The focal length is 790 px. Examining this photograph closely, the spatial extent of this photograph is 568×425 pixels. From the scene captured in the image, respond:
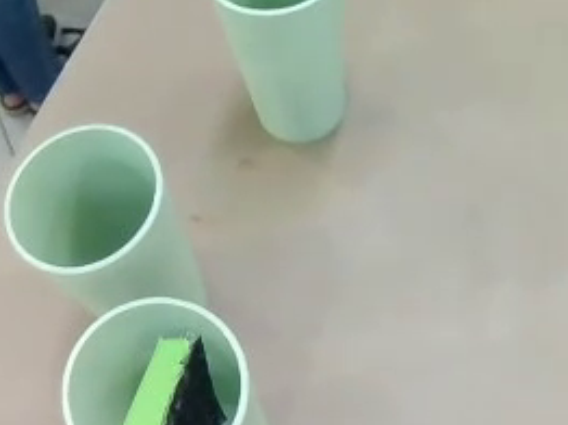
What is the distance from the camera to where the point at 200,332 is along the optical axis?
0.375 meters

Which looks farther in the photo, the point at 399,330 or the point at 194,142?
the point at 194,142

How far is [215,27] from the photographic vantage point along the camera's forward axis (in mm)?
659

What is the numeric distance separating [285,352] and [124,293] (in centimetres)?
14.3

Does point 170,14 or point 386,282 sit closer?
point 386,282

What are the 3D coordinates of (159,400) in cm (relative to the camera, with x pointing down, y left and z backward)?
(2.9, 2.0, -12.1)

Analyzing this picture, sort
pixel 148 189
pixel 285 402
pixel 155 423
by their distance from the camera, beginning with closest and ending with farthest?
pixel 155 423 → pixel 148 189 → pixel 285 402

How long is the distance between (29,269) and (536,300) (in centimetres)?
36.5

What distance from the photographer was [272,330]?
0.528 meters

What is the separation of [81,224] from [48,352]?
0.121 meters

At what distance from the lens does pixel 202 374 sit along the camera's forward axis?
0.137m

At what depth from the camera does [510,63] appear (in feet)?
1.990

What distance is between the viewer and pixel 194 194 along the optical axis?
0.584 meters

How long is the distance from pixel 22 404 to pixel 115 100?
256 millimetres

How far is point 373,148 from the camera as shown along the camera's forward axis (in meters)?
0.586

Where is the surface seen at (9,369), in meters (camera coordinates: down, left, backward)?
(0.115, 0.196, -0.534)

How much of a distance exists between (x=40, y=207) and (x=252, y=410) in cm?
16.5

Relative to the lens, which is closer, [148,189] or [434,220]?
[148,189]

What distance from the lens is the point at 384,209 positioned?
56.0 cm

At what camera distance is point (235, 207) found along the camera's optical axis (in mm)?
576

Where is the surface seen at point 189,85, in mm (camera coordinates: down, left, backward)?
(-102, 78, -632)

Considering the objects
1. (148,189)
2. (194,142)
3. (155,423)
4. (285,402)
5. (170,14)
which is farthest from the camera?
(170,14)

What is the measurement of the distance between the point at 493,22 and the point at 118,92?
0.319 m
